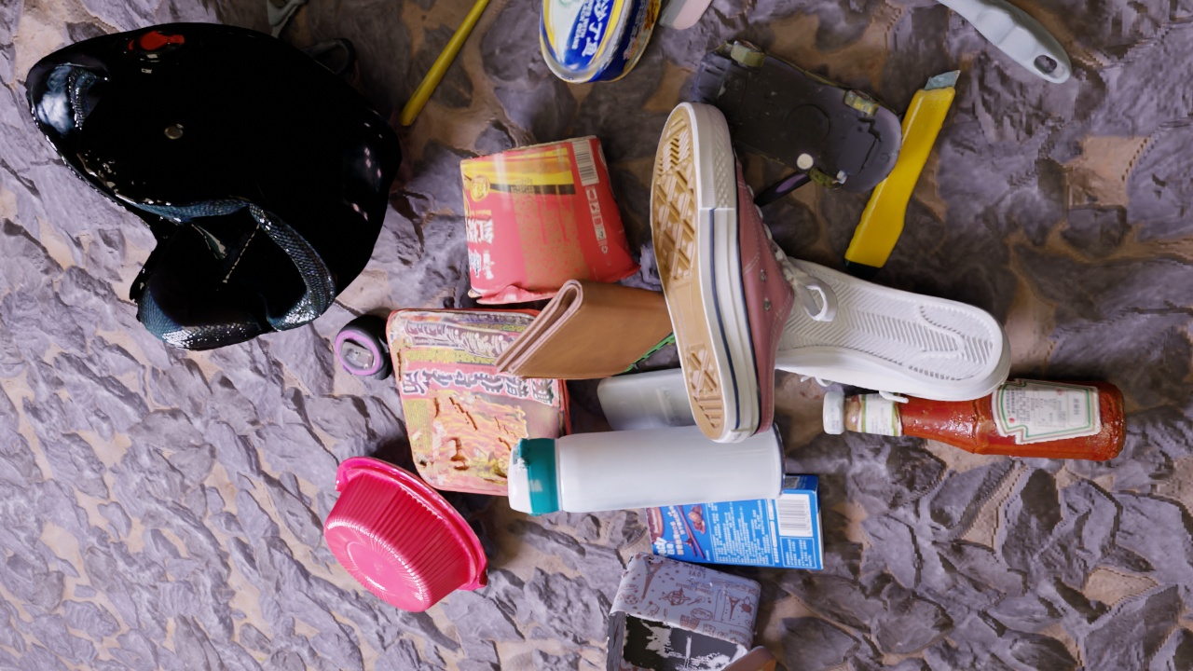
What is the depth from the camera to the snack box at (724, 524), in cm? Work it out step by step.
Edges: (649, 532), (821, 522)
Actual size parallel to the image plane ≈ 15.6 cm
Apparent size = sqrt((821 - 649)^2 + (532 - 522)^2) = 172 px
Focal length ≈ 860 px
Depth = focal length * actual size / apparent size = 860 * 15.6 / 172 = 78.0 cm
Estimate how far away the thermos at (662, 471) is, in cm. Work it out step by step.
Edges: (507, 478), (782, 459)
Actual size parallel to the image plane ≈ 23.0 cm
Apparent size = sqrt((782 - 507)^2 + (478 - 459)^2) = 276 px
Depth = focal length * actual size / apparent size = 860 * 23.0 / 276 = 71.7 cm
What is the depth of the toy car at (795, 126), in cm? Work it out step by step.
Edges: (696, 75), (896, 162)
Actual size parallel to the image plane ≈ 15.6 cm
Apparent size = sqrt((896 - 696)^2 + (162 - 75)^2) = 218 px
Depth = focal length * actual size / apparent size = 860 * 15.6 / 218 = 61.5 cm
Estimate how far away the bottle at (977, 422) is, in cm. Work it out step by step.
Edges: (822, 409), (1126, 422)
Actual size parallel to the image plane ≈ 23.1 cm
Apparent size = sqrt((1126 - 822)^2 + (422 - 409)^2) = 304 px
Depth = focal length * actual size / apparent size = 860 * 23.1 / 304 = 65.3 cm
